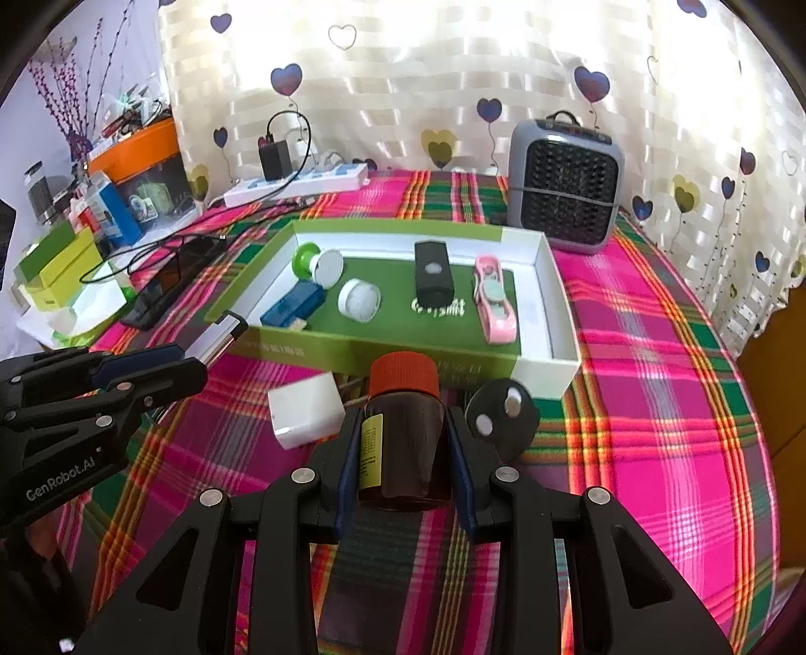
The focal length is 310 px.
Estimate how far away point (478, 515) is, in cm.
6.6
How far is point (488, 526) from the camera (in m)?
0.063
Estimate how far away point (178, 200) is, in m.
0.456
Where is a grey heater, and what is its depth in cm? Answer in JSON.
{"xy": [566, 169], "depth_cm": 22.4}
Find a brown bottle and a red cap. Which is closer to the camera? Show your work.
Brown bottle: at (404, 474), depth ≈ 8.6 cm
Red cap: at (396, 372), depth ≈ 11.1 cm
Comparison: 8.6 < 11.1
Answer: brown bottle
